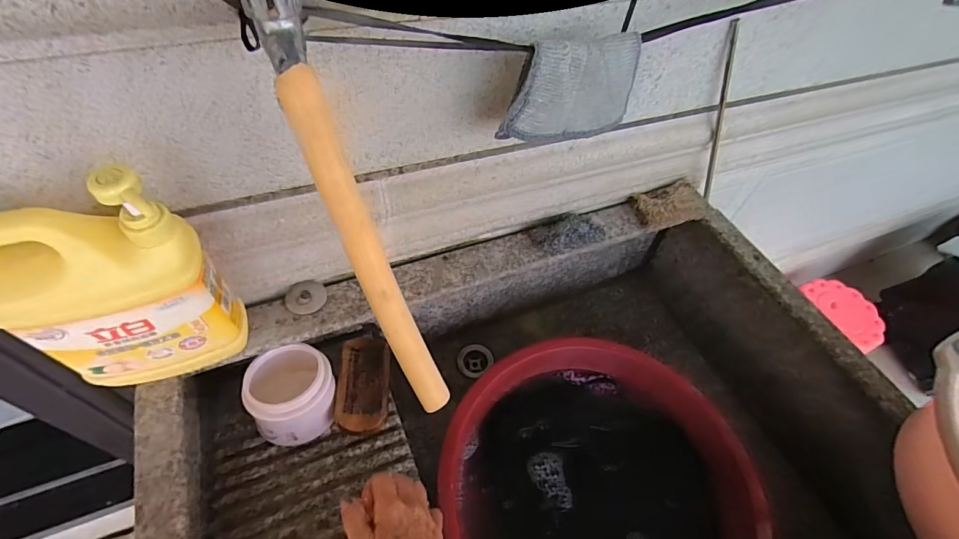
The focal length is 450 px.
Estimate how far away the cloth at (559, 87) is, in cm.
40.5
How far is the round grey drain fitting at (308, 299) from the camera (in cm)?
54.0
